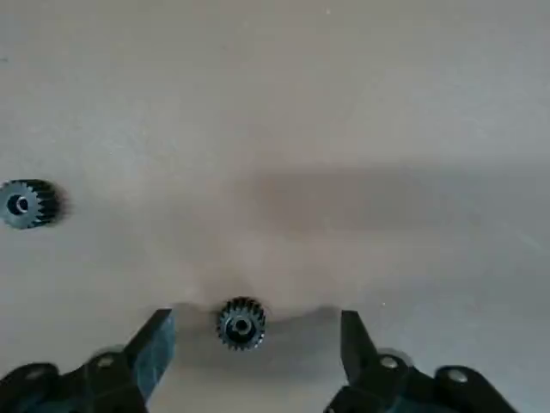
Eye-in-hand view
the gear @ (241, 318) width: 2.1 centimeters
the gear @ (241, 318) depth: 14.9 centimeters
